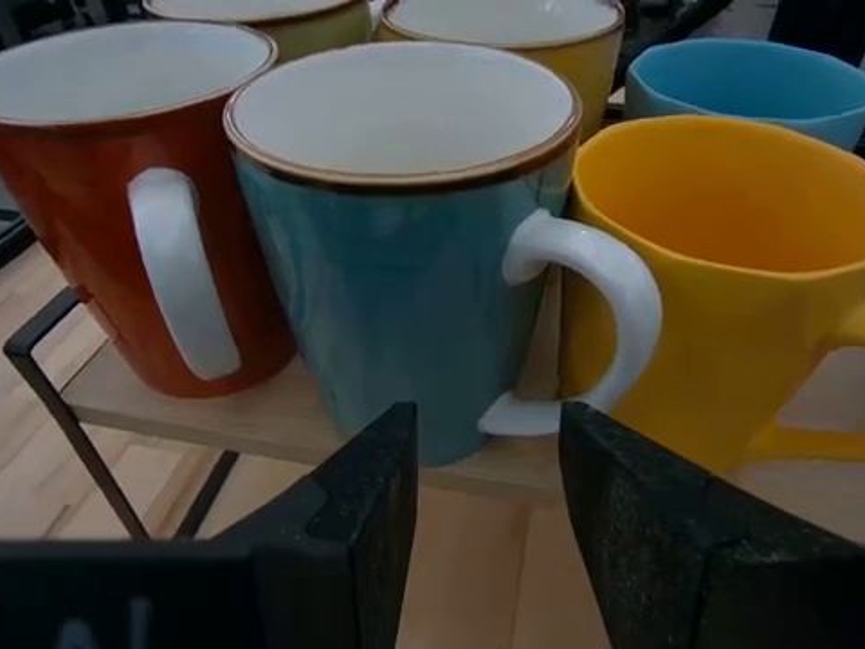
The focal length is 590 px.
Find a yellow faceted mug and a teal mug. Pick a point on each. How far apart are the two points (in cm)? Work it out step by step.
Yellow faceted mug: at (727, 289), depth ≈ 13.1 cm
Teal mug: at (402, 235), depth ≈ 13.2 cm
Offset across the image ≈ 7.4 cm
Depth offset = 13.2 − 13.1 = 0.1 cm
Distance = √(offset across the image² + depth offset²) = √(7.4² + 0.1²) = 7.4 cm
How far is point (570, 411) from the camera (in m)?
0.100
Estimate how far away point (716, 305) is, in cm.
13.5
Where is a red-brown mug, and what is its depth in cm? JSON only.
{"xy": [132, 199], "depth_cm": 15.1}
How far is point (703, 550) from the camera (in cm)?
5.9
